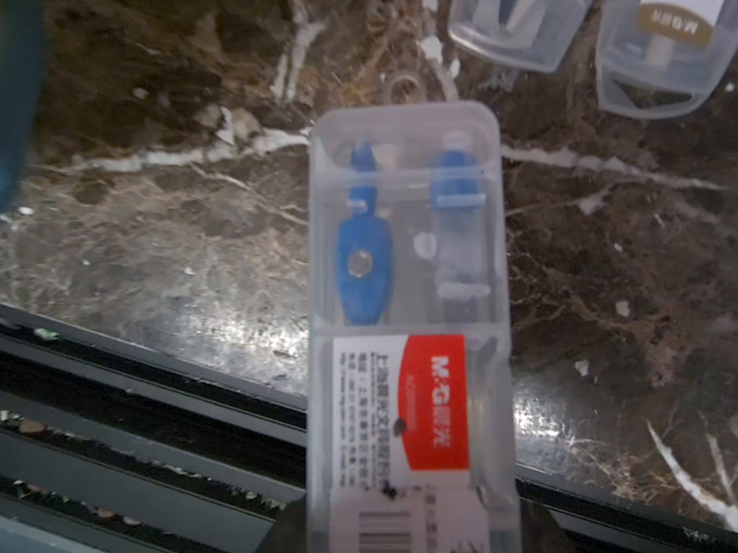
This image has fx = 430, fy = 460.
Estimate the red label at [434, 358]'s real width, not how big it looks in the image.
about 0.5 inches

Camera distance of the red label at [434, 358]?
about 3.0 inches

